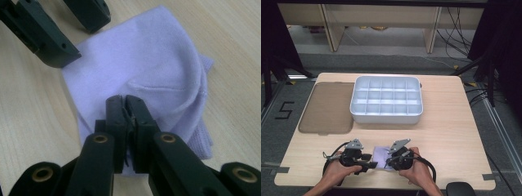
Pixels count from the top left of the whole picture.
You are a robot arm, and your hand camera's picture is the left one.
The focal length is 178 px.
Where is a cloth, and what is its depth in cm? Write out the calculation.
Location: (146, 61)
Endpoints: (65, 81), (206, 83)
Size in the image = sqrt((206 - 65)^2 + (83 - 81)^2) = 141 px
Physical size ≈ 8.2 cm
Distance = focal length * physical size / size in the image = 178 * 8.2 / 141 = 10.4 cm
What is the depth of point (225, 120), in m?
0.113
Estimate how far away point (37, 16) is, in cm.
8.9
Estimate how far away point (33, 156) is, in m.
0.117
